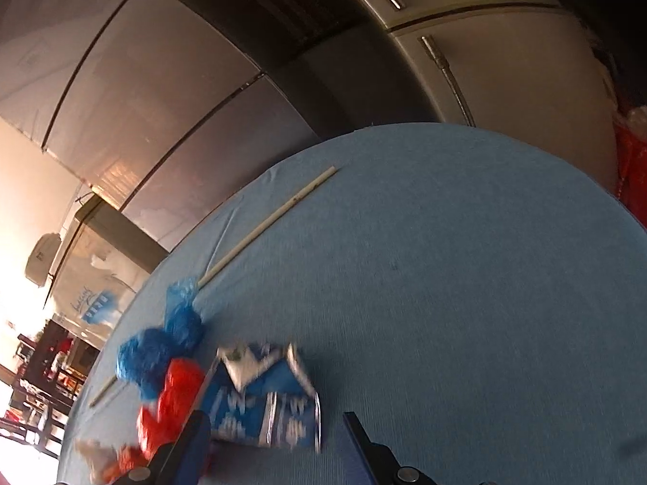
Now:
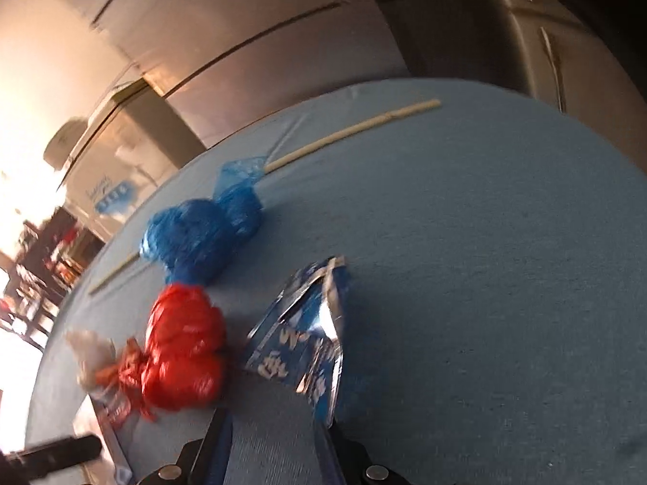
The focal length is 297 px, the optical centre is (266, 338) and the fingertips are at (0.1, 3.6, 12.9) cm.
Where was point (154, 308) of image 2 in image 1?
[139, 416]
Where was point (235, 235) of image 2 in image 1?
[183, 349]
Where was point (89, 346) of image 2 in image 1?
[94, 451]
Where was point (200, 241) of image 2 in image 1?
[155, 362]
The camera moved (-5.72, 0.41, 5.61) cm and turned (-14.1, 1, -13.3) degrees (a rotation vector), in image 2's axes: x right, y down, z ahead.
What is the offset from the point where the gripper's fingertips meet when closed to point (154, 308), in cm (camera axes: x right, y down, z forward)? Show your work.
Same point in image 1: (139, 416)
Lens distortion: too large to triangulate
Depth ~ 17.4 cm
Right of the camera ~ -6.9 cm
Down from the camera ~ -1.8 cm
Offset = (right, down, depth) - fingertips = (-6.9, -1.8, 17.4) - (0.1, 3.6, 12.9) = (-7.0, -5.4, 4.5) cm
Would the fingertips close on that exact spot? no
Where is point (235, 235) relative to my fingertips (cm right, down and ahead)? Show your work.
Same point in image 1: (183, 349)
Lens distortion: small
Corrected for the turn = (183, 349) rotated by (14.1, -1, 13.3) degrees = (183, 255)
Parallax in x = 183 - 235 = -52 px
Pixels from centre = 183 - 266 = -83 px
Depth = (focal length * move right - pixels from centre * move ahead) / parallax = (297 * (-5.72) - (-83) * 5.61) / (-52) = (-1698.84 - (-465.63)) / (-52) = -1233.21 / (-52) = 23.7 cm
Right of the camera ~ -2.6 cm
Down from the camera ~ -8.7 cm
Offset = (right, down, depth) - fingertips = (-2.6, -8.7, 23.7) - (0.1, 3.6, 12.9) = (-2.7, -12.3, 10.8) cm
Would the fingertips close on that exact spot? no
